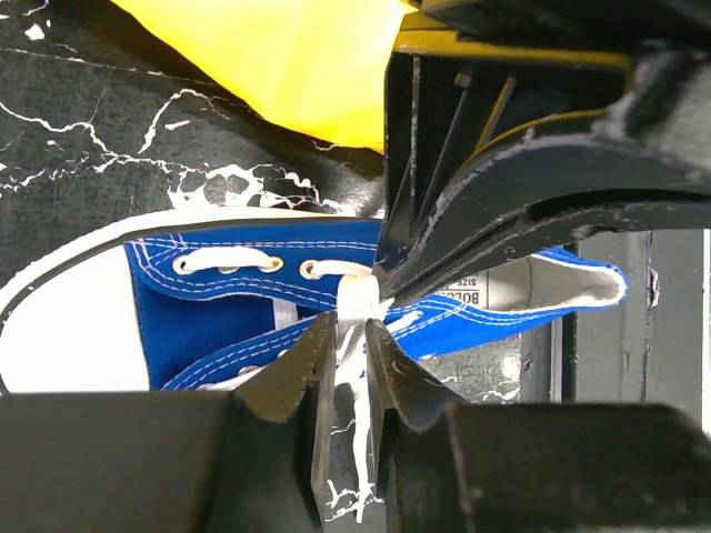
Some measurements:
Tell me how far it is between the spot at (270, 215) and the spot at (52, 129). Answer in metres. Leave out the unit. 0.099
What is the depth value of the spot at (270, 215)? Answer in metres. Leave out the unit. 0.194
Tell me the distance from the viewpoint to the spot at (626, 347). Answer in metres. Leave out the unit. 0.295
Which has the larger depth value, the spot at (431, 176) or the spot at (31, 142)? spot at (31, 142)
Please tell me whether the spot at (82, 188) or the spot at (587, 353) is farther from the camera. spot at (587, 353)
